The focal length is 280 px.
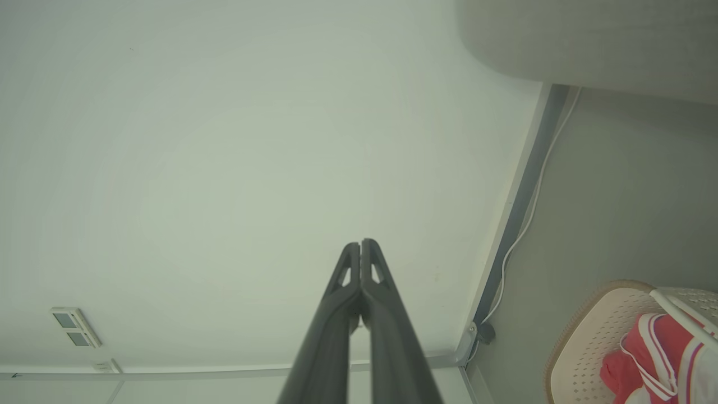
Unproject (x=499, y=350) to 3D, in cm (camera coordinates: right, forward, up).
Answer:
(47.4, 89.9, -42.5)

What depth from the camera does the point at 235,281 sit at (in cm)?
79.8

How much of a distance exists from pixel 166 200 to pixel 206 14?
408 millimetres

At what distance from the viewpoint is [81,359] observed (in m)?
0.901

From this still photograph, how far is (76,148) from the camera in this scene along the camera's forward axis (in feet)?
1.878

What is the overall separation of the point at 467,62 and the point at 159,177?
0.729 m

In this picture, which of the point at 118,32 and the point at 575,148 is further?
the point at 575,148

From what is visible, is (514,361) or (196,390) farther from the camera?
(196,390)

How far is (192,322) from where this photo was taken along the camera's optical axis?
2.820ft

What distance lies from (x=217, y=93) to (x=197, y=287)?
54.0 centimetres

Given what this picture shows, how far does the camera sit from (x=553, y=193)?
0.666 metres

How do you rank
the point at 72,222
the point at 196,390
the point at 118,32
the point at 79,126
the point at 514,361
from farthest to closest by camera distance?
1. the point at 196,390
2. the point at 514,361
3. the point at 72,222
4. the point at 79,126
5. the point at 118,32

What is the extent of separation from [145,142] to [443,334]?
107.0 centimetres

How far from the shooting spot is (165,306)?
32.13 inches

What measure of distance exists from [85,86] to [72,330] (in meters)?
0.781

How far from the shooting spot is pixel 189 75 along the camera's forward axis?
1.748ft

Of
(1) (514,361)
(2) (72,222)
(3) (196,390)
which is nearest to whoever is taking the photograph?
(2) (72,222)

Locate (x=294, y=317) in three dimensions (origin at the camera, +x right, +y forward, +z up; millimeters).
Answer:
(-202, 893, -308)

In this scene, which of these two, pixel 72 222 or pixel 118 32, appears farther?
pixel 72 222

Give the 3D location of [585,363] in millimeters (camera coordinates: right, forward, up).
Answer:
(397, 458, -246)

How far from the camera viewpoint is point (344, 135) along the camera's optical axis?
62.5 cm

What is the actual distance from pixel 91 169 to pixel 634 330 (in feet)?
3.461

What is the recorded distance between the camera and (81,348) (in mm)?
875
